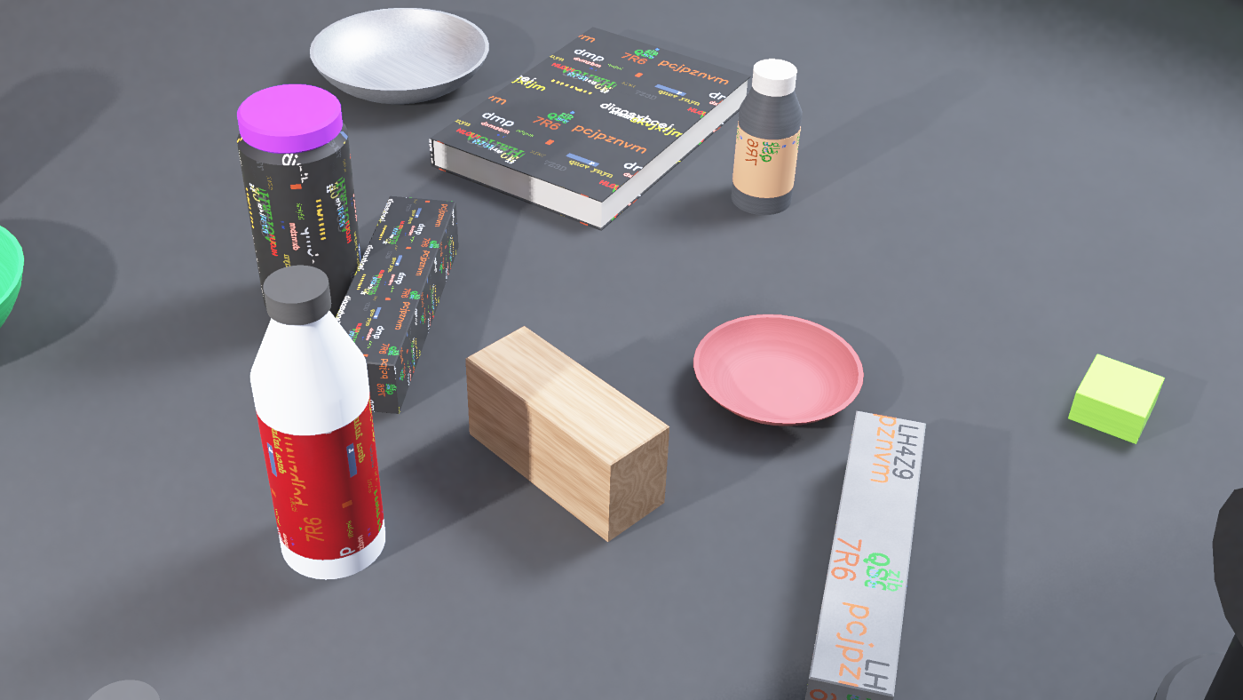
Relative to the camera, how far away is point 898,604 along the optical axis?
0.687 meters

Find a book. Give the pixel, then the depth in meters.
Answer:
[590,126], 1.066 meters

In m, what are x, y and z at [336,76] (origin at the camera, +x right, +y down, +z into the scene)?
(-0.233, -0.223, 1.141)

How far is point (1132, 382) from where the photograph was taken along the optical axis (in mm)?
853

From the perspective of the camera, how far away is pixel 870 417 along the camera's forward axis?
2.603 ft

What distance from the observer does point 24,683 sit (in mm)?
684

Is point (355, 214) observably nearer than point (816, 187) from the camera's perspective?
Yes

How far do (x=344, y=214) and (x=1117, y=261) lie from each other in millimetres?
538

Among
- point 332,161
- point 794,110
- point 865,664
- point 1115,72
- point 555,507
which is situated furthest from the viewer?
point 1115,72

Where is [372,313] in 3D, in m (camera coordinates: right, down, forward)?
(-0.153, -0.023, 0.857)

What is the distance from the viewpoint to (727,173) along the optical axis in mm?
1066

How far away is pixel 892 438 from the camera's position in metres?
0.781

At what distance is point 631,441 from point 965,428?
0.229m

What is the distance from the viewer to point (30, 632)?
709 millimetres

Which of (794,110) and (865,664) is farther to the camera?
(794,110)

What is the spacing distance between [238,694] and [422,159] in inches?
19.65

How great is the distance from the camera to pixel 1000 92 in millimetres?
1178

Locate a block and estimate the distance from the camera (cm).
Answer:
[1116, 398], 84.1 cm

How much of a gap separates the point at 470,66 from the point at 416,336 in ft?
1.197
